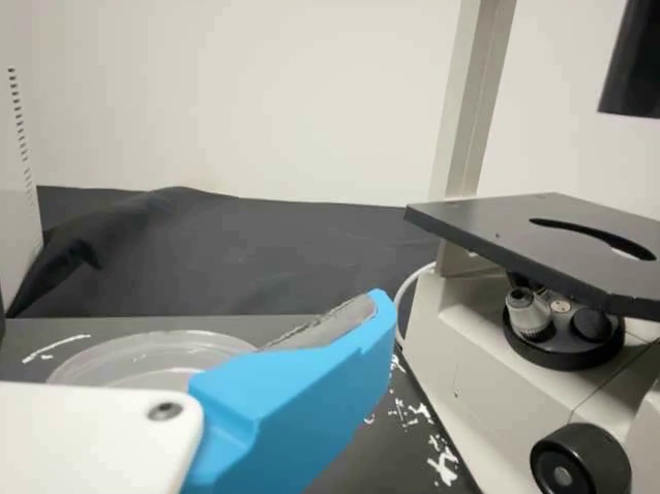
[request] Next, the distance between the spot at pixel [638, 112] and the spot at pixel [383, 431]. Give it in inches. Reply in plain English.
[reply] Somewhere around 9.1 inches.
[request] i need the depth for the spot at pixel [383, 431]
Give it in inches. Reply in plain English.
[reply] About 8.2 inches.
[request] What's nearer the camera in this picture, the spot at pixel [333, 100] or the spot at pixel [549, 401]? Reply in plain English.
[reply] Closer: the spot at pixel [549, 401]
